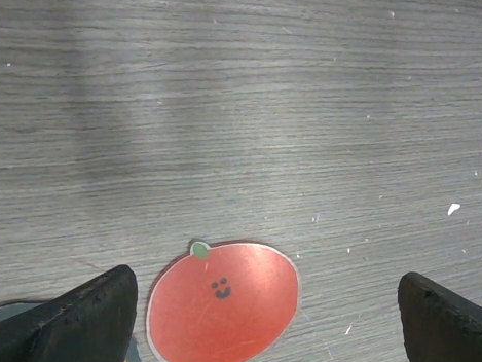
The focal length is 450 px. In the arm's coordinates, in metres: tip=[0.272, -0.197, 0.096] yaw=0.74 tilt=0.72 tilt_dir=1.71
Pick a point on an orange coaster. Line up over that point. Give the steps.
Orange coaster: at (225, 292)
Where the gripper would land: (193, 218)
Offset right in the picture ~ 0.016 m
Offset up in the picture ~ -0.045 m
Picture right, in the arm's axes = (cos(yaw), sin(yaw)) = (cos(0.74), sin(0.74)) = (0.738, 0.674)
Picture up, in the arm's axes = (-sin(yaw), cos(yaw)) = (-0.674, 0.738)
Move = offset right * picture right + offset up * picture up = 0.016 * (0.738, 0.674) + (-0.045) * (-0.674, 0.738) = (0.042, -0.022) m
Goal = tip + move = (0.272, -0.197) + (0.042, -0.022) = (0.314, -0.219) m
Length of the move = sqrt(0.042**2 + (-0.022)**2) = 0.047 m
Lined up before moving (within 0.02 m)? 0.047 >= 0.02, so no
